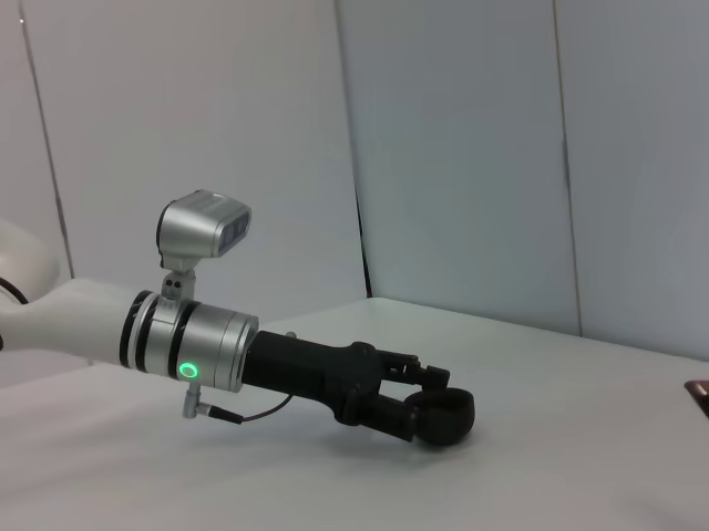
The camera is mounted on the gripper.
Operator: how far away is the teacup at (445,420) from the camera in this shot
(1) 47.1 cm
(2) 26.1 cm
(3) 153.7 cm
(4) 85.1 cm
Robot: 1
Operator: how far away is point (195,319) from the camera in this shot
(1) 23.4 cm
(2) 45.4 cm
Robot: 2
Operator: how far away is point (86,138) from the camera in this shot
(1) 77.7 cm
(2) 24.9 cm
(3) 137.4 cm
(4) 44.0 cm
Robot: 1
Operator: how far away is point (481,443) from the camera in this shot
(1) 17.4 cm
(2) 48.0 cm
(3) 10.5 cm
(4) 28.9 cm
Robot: 2
Operator: how far away is point (116,89) from the camera in this shot
(1) 164.9 cm
(2) 78.8 cm
(3) 37.6 cm
Robot: 2
Operator: how far away is point (548,196) from the camera in this shot
(1) 69.1 cm
(2) 41.6 cm
Robot: 1
Operator: At what distance from the camera does point (331,225) appear?
(1) 50.6 cm
(2) 185.2 cm
(3) 354.2 cm
(4) 96.8 cm
Robot: 4
Operator: How far back from the lens is point (330,166)?
(1) 194.4 cm
(2) 95.5 cm
Robot: 2
